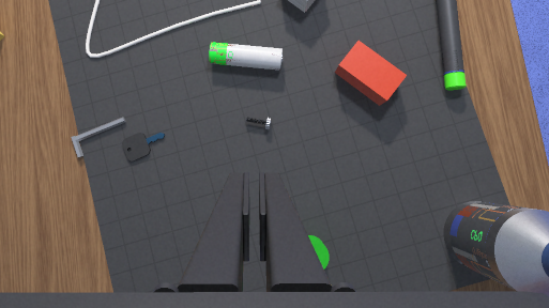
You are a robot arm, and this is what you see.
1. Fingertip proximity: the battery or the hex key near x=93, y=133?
the battery
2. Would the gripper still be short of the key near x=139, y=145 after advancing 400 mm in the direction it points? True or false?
false
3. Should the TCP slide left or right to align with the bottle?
right
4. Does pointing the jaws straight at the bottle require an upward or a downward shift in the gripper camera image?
down
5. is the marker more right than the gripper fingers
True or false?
true
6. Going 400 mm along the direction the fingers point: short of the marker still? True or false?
false
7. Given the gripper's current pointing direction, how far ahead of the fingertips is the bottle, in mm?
105 mm
